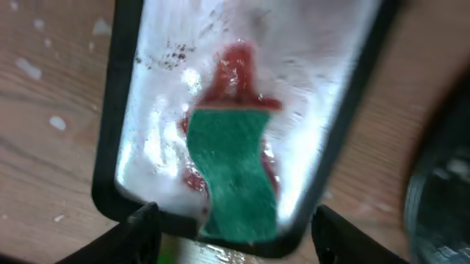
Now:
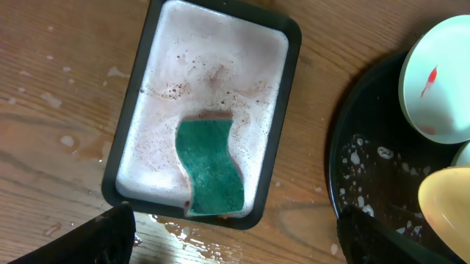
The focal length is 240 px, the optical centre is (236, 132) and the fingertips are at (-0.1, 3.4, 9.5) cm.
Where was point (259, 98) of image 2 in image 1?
[319, 71]
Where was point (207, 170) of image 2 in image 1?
[228, 184]
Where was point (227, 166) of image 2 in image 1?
[256, 177]
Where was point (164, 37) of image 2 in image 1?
out of view
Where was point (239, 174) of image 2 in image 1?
[273, 189]
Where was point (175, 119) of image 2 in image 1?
[186, 100]
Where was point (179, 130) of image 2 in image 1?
[192, 122]
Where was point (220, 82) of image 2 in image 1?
[257, 43]
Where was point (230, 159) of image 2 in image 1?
[262, 168]
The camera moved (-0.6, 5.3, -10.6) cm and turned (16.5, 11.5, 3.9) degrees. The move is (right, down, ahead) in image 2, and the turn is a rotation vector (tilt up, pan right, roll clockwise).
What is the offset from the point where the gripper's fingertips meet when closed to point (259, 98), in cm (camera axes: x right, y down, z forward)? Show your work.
Match in image 1: (319, 71)
Lens distortion: small
Without the rotation = (319, 71) rotated by (-16.5, -11.5, -3.9) degrees = (264, 139)
Shift in y = 139 - 98 = 41 px
Pixels from centre = 139 - 132 = 7 px
Depth = (focal length * move down - pixels from centre * move ahead) / shift = (240 * 5.3 - 7 * (-10.6)) / 41 = (1272 - (-74.2)) / 41 = 1346.2 / 41 = 32.8 cm
Right of the camera = (x - centre x) * depth / focal length = (259 - 236) * 32.8 / 240 = 3.1 cm
Down from the camera = (y - centre y) * depth / focal length = (98 - 132) * 32.8 / 240 = -4.6 cm
From the fingertips = (right, down, depth) - fingertips = (3.1, -4.6, 32.8) - (-0.1, 3.4, 9.5) = (3.2, -8.0, 23.3) cm
Is that point where the fingertips would close? no
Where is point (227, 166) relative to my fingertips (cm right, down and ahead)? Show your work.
Match in image 1: (256, 177)
Lens distortion: small
Without the rotation = (256, 177) rotated by (-16.5, -11.5, -3.9) degrees = (213, 255)
Shift in y = 255 - 166 = 89 px
Pixels from centre = 255 - 132 = 123 px
Depth = (focal length * move down - pixels from centre * move ahead) / shift = (240 * 5.3 - 123 * (-10.6)) / 89 = (1272 - (-1303.8)) / 89 = 2575.8 / 89 = 28.9 cm
Right of the camera = (x - centre x) * depth / focal length = (227 - 236) * 28.9 / 240 = -1.1 cm
Down from the camera = (y - centre y) * depth / focal length = (166 - 132) * 28.9 / 240 = 4.1 cm
From the fingertips = (right, down, depth) - fingertips = (-1.1, 4.1, 28.9) - (-0.1, 3.4, 9.5) = (-1.0, 0.7, 19.4) cm
Is that point where the fingertips would close? no
